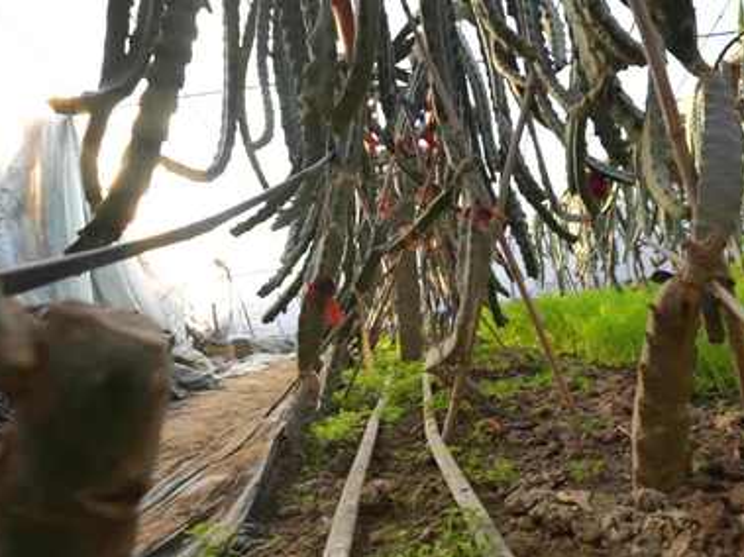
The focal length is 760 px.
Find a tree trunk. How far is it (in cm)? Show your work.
Location: (666, 389)
Endpoints: (654, 487), (678, 277)
Apparent size = sqrt((678 - 654)**2 + (487 - 277)**2) = 211 px
Physical size ~ 38.3 cm
Distance = focal length * physical size / apparent size = 760 * 38.3 / 211 = 138.0 cm
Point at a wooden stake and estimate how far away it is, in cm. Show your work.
Location: (536, 322)
Endpoints: (501, 236), (570, 406)
Apparent size = sqrt((570 - 501)**2 + (406 - 236)**2) = 183 px
Physical size ~ 48.3 cm
Distance = focal length * physical size / apparent size = 760 * 48.3 / 183 = 200.6 cm
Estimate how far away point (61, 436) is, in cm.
62.2
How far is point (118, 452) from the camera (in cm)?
63.4
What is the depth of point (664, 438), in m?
1.428
